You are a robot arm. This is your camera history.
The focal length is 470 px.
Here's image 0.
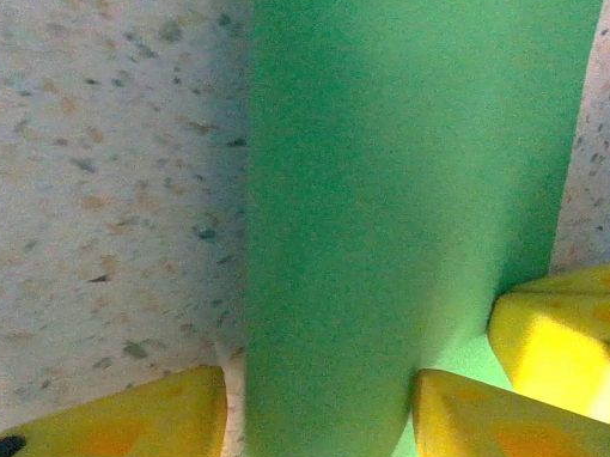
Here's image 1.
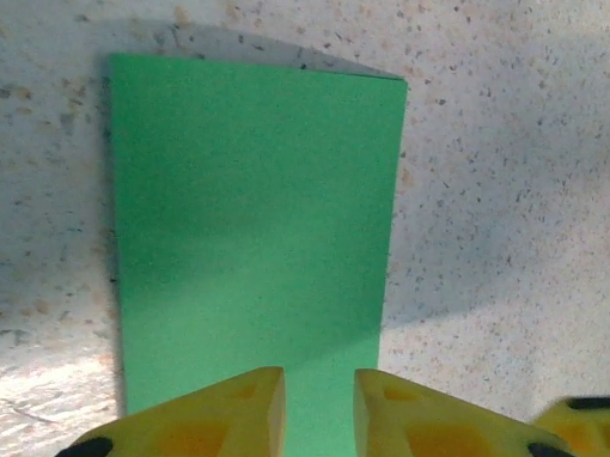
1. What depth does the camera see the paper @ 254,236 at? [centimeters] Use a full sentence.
The distance from the camera to the paper @ 254,236 is 13.2 centimetres.
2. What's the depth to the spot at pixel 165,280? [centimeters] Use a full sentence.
The range from the camera to the spot at pixel 165,280 is 11.9 centimetres.
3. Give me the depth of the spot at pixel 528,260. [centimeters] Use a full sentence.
The spot at pixel 528,260 sits 24.5 centimetres from the camera.
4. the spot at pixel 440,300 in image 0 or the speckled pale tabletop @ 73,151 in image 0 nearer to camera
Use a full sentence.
Of the spot at pixel 440,300 in image 0 and the speckled pale tabletop @ 73,151 in image 0, the camera is closer to the speckled pale tabletop @ 73,151 in image 0.
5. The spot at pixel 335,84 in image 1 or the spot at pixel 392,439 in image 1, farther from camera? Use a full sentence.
For the spot at pixel 335,84 in image 1 versus the spot at pixel 392,439 in image 1, the deeper object is the spot at pixel 335,84 in image 1.
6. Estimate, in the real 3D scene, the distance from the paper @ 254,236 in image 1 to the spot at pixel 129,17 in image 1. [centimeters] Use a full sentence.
The real-world distance between the paper @ 254,236 in image 1 and the spot at pixel 129,17 in image 1 is approximately 6.2 centimetres.
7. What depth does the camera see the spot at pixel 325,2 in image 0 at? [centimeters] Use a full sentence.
The spot at pixel 325,2 in image 0 is at a depth of 8.1 centimetres.
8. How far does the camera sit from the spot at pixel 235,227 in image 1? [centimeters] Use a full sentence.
The camera sees the spot at pixel 235,227 in image 1 at a depth of 12.7 centimetres.
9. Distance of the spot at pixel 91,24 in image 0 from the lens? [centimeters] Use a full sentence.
The spot at pixel 91,24 in image 0 sits 7.1 centimetres from the camera.
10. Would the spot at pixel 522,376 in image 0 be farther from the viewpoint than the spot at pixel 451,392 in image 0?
yes
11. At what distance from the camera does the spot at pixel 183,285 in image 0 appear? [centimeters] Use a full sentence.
The camera sees the spot at pixel 183,285 in image 0 at a depth of 8.9 centimetres.
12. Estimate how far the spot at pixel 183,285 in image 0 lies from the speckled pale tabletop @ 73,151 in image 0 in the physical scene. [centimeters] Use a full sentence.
The direct distance between the speckled pale tabletop @ 73,151 in image 0 and the spot at pixel 183,285 in image 0 works out to 3.1 centimetres.
